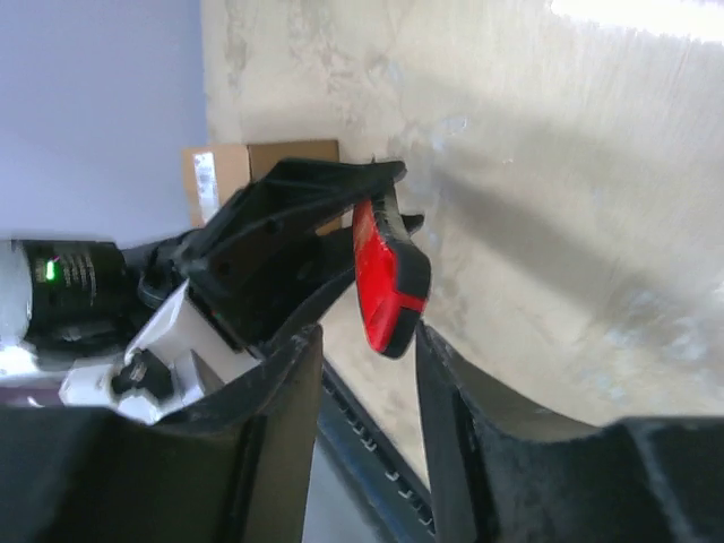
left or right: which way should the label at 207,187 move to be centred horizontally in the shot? right
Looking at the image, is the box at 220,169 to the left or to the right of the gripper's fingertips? left
